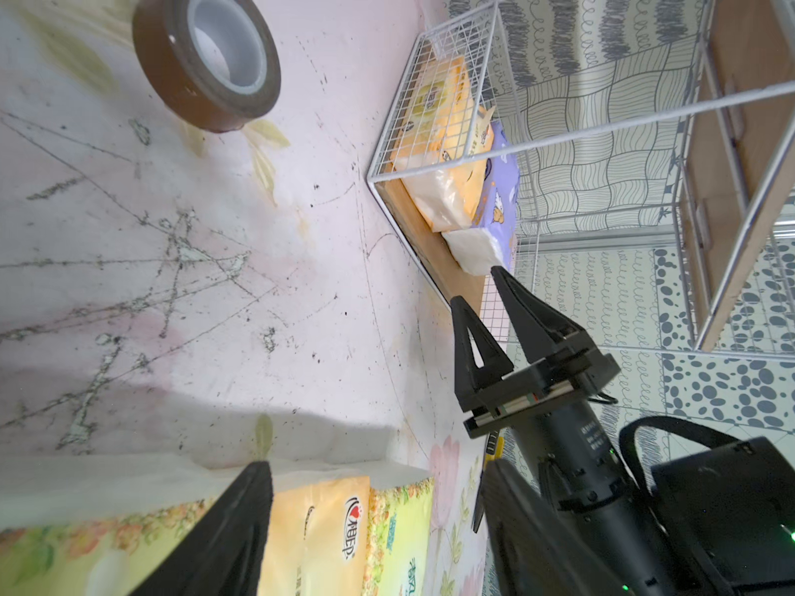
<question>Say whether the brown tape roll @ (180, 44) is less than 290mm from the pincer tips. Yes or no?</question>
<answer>yes</answer>
